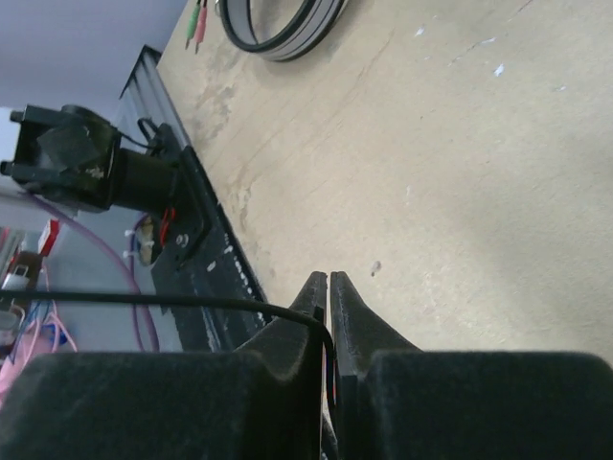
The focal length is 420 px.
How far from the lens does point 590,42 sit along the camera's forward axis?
0.196 m

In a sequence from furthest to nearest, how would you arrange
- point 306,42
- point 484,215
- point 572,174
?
point 306,42 > point 484,215 > point 572,174

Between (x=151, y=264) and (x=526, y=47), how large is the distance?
0.430 m

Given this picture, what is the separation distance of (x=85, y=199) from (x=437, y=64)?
32.8 cm

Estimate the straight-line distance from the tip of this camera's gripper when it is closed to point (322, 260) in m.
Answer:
0.155

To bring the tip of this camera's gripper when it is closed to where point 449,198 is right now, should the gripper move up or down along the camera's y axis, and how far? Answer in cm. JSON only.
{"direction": "up", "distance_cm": 3.6}

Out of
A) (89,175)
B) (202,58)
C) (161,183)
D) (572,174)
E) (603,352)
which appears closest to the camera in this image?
(603,352)

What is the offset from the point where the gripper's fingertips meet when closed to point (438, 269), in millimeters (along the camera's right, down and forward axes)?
(68, 5, 86)

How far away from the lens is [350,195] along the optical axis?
0.296m

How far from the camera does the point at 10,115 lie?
0.362 metres

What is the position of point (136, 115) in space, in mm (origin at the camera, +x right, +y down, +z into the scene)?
(-248, -168, 626)

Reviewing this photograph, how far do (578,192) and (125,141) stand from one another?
60.6 centimetres

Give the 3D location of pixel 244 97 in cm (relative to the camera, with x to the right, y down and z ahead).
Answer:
(-6.1, -13.3, 42.5)

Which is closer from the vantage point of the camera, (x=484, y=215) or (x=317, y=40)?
(x=484, y=215)

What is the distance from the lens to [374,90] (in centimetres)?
29.6

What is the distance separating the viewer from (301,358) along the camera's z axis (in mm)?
73

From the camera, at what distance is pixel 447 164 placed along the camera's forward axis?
0.243 m

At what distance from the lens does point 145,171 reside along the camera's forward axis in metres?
0.442

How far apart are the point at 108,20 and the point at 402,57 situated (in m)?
0.510

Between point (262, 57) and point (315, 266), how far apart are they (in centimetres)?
19.9

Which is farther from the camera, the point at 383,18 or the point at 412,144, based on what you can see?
the point at 383,18

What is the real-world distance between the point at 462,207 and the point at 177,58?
479mm

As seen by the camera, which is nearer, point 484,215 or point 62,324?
point 484,215

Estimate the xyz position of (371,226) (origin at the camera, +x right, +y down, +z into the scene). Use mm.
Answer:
(44, -2, 277)

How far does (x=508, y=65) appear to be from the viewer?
8.88 inches

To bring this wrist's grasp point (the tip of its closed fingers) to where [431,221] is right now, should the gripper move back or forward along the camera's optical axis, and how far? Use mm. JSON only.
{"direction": "forward", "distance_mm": 95}

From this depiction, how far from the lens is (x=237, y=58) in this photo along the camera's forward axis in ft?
1.482
